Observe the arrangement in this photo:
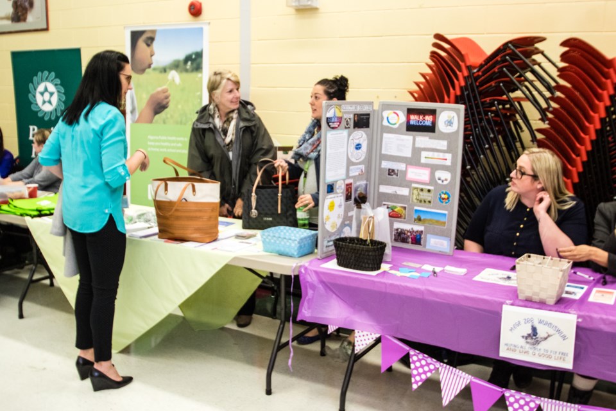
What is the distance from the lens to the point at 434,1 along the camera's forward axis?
368cm

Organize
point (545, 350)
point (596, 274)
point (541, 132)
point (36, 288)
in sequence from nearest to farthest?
point (545, 350)
point (596, 274)
point (541, 132)
point (36, 288)

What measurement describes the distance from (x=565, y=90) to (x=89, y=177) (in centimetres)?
230

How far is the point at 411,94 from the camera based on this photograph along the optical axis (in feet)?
11.7

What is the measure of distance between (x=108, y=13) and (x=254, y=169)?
2.37 m

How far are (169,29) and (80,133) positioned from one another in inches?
93.6

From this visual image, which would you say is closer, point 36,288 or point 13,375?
point 13,375

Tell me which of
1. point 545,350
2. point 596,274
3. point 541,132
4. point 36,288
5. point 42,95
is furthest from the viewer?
point 42,95

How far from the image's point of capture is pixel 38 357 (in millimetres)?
3303

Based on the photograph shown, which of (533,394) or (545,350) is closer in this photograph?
(545,350)

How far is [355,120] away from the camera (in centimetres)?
280

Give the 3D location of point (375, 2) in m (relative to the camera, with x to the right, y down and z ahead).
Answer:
(0.44, -1.33, 3.89)

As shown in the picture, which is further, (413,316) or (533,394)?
(533,394)

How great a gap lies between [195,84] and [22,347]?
230 cm

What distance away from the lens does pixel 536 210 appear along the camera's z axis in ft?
8.75

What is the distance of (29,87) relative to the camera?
19.0 feet

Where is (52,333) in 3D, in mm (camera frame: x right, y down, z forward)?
(-1554, 780, 3635)

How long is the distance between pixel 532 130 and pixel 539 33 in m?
0.67

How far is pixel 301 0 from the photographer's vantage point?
407 centimetres

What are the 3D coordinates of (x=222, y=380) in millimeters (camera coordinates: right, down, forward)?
(-434, 893, 3045)

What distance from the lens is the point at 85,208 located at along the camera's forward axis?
8.81 ft

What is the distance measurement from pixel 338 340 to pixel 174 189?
4.46ft

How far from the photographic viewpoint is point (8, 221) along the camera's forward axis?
12.1 feet
